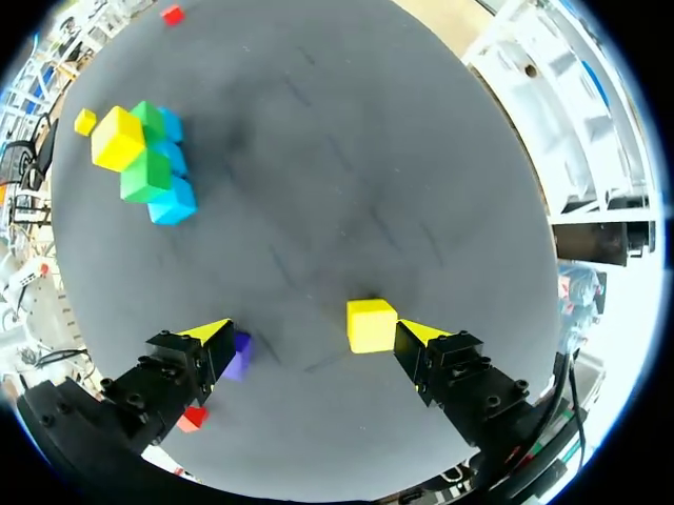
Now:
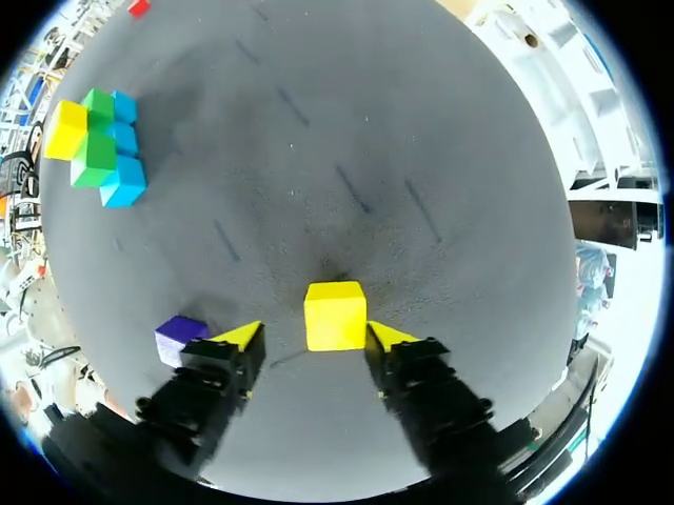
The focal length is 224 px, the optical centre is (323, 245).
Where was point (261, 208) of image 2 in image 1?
[308, 237]
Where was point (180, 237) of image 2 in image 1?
[228, 255]
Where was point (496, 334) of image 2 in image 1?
[488, 342]
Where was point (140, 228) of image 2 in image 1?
[182, 243]
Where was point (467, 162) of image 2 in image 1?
[468, 205]
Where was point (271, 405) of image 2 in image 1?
[297, 407]
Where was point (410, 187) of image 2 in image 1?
[424, 226]
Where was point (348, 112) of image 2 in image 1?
[380, 162]
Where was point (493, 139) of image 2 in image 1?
[490, 184]
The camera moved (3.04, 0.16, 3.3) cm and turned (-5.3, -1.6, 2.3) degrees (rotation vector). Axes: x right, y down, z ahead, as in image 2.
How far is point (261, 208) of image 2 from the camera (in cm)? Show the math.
Match in image 1: (308, 237)
Lens distortion: small
Without the rotation = (308, 237) rotated by (5.3, 1.6, -2.3) degrees = (313, 217)
Disparity in x = 313 - 261 = 52 px
Pixels from centre = 313 - 323 = -10 px
Depth = (focal length × move right - pixels from centre × move ahead) / disparity = (224 × 3.04 - (-10) × 3.3) / 52 = (680.96 - (-33)) / 52 = 713.96 / 52 = 13.7 cm
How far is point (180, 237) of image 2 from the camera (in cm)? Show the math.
Match in image 1: (228, 255)
Lens distortion: too large to triangulate
Depth by eye ≈ 13.5 cm
